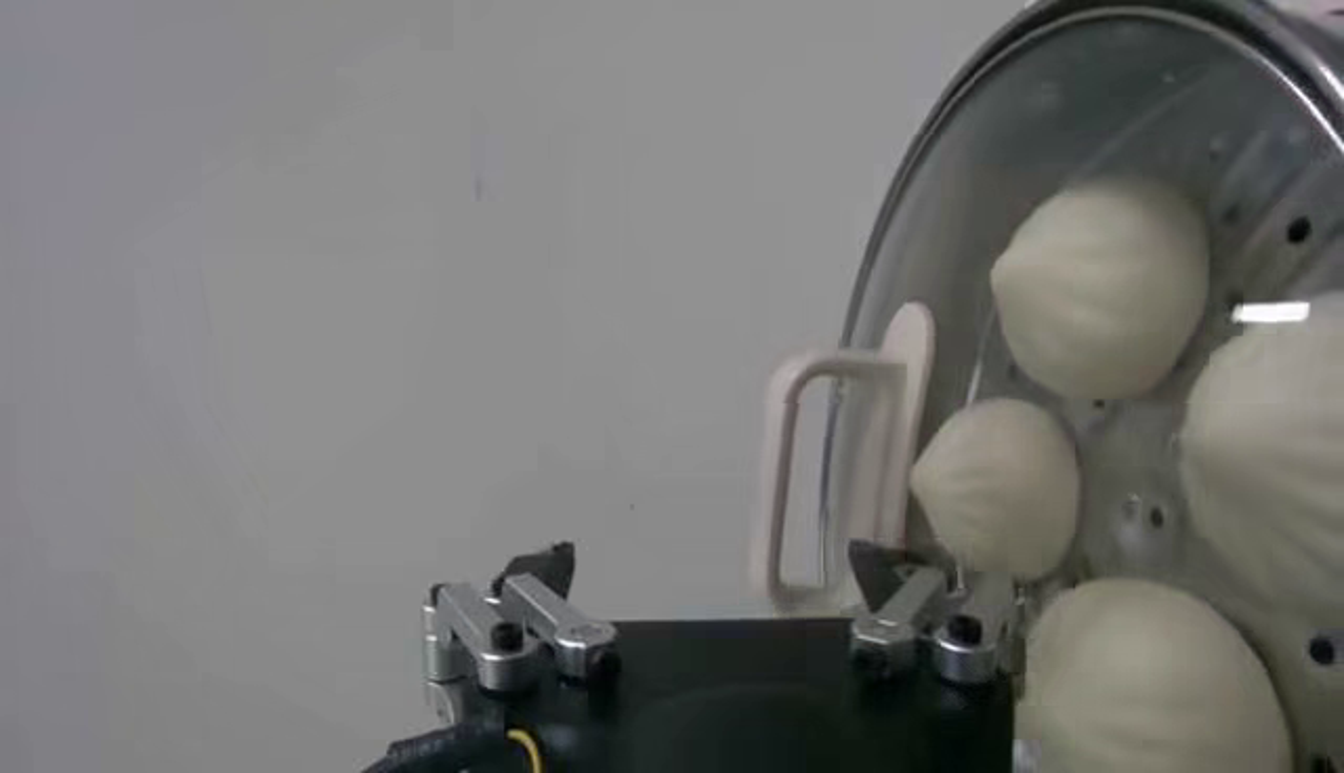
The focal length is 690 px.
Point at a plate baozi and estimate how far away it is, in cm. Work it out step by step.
Position in the image: (1099, 278)
Opposite edges: (1099, 181), (1099, 398)
Size in pixels = 398 - 181 = 217 px
Real size ≈ 7.3 cm
Distance from the camera = focal length * real size / size in pixels = 690 * 7.3 / 217 = 23.2 cm
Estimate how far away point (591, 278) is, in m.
0.515
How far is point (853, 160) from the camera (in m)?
0.519
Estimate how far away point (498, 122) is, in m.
0.503
